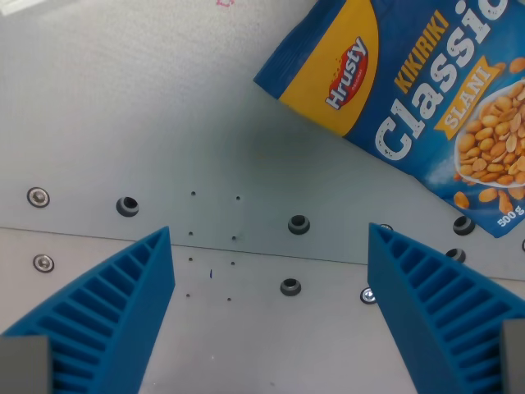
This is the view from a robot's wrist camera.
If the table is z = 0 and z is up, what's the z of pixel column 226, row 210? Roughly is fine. 0.00 m
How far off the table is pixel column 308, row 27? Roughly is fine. 0.03 m
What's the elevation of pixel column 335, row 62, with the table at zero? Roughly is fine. 0.03 m
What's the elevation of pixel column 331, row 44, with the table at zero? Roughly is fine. 0.03 m
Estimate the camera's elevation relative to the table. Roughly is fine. 0.37 m
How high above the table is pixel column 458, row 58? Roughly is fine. 0.03 m
